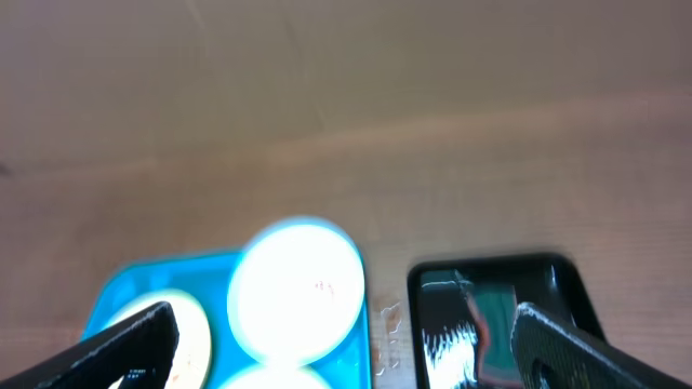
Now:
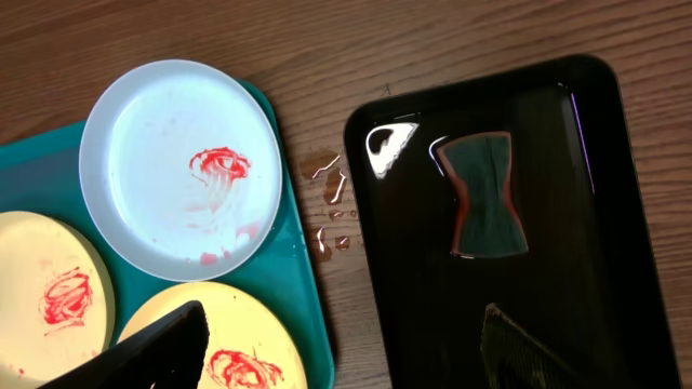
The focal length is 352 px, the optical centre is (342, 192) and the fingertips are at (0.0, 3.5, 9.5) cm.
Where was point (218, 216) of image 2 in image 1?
[314, 322]
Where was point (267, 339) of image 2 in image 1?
out of view
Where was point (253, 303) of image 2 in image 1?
out of view
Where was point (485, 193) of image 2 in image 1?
[499, 332]
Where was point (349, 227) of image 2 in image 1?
[401, 352]
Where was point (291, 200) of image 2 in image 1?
[364, 324]
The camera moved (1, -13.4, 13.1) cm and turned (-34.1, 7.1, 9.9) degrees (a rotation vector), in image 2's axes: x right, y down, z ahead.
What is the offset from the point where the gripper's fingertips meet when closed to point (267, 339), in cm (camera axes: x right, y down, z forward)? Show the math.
Match in image 1: out of view, so can't triangulate
Estimated depth ≈ 29.9 cm
Right of the camera = (x − centre x) × depth / focal length = (267 − 342) × 29.9 / 352 = -6.4 cm
Down from the camera = (y − centre y) × depth / focal length = (339 − 192) × 29.9 / 352 = 12.5 cm
From the fingertips = (right, down, depth) − fingertips = (-6.4, 12.5, 29.9) − (0.0, 3.5, 9.5) = (-6.4, 9.0, 20.4) cm
If I closed now, would that point be between the fingertips? no
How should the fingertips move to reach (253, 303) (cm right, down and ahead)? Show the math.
Match in image 1: out of view, so can't triangulate
Estimated depth ≈ 29.7 cm
Right of the camera = (x − centre x) × depth / focal length = (253 − 342) × 29.7 / 352 = -7.5 cm
Down from the camera = (y − centre y) × depth / focal length = (303 − 192) × 29.7 / 352 = 9.4 cm
From the fingertips = (right, down, depth) − fingertips = (-7.5, 9.4, 29.7) − (0.0, 3.5, 9.5) = (-7.5, 5.9, 20.2) cm
If I closed now, would that point be between the fingertips? no
